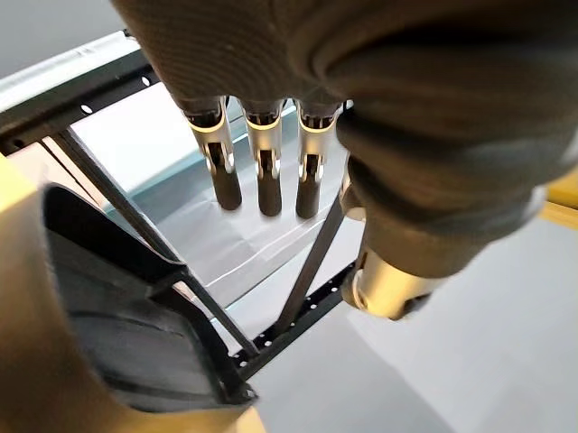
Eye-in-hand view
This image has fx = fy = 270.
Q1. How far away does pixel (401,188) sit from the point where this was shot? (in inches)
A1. I'd say 2.6 inches.

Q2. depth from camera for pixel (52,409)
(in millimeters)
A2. That's 112 millimeters.

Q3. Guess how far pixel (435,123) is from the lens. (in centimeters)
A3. Roughly 4.9 centimeters.

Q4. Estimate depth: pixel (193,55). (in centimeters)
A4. About 6.5 centimeters from the camera.

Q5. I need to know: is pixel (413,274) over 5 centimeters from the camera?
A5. Yes.

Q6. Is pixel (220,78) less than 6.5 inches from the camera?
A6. Yes.

